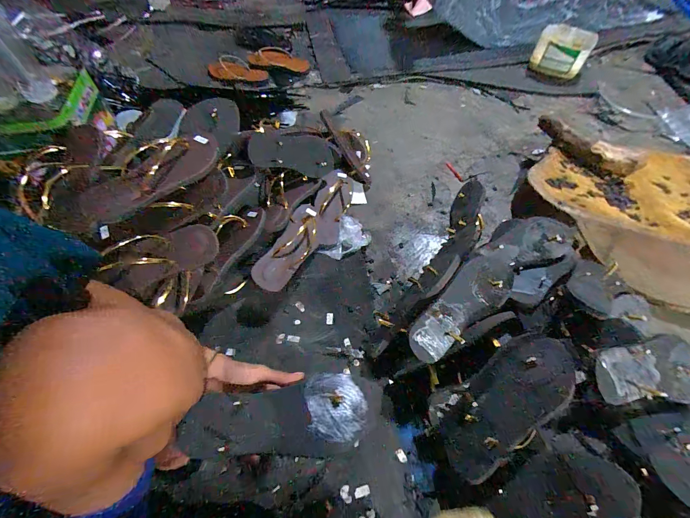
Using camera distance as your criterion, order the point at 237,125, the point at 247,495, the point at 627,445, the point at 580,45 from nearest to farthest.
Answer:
1. the point at 627,445
2. the point at 247,495
3. the point at 237,125
4. the point at 580,45

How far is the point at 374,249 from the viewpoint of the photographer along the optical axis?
29.31 inches

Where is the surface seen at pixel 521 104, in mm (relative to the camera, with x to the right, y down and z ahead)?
(631, -553, 1095)

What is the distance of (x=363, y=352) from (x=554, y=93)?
119.0cm

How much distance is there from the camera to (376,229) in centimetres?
77.9

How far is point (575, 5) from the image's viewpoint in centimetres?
130.9

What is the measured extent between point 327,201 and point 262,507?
601mm

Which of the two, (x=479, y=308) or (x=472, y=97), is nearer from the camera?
(x=479, y=308)

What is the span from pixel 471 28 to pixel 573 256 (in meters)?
1.07

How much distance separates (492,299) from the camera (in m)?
0.54

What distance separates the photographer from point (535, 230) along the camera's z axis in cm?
61.7

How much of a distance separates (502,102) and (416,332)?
3.322 feet

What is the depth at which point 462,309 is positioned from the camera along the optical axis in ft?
1.71

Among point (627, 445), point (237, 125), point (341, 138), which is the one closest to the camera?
point (627, 445)

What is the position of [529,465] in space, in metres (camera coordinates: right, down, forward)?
(0.265, 0.297, 0.440)

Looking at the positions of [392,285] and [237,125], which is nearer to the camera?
[237,125]

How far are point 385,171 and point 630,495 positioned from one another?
2.572 ft

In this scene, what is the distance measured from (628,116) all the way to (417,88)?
691 millimetres

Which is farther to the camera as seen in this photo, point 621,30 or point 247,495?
point 621,30

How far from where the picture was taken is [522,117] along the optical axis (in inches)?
41.64

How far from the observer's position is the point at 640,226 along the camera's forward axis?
2.087 feet

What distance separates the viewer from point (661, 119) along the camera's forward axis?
3.146 ft

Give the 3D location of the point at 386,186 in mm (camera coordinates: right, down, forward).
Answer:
(117, -203, 864)
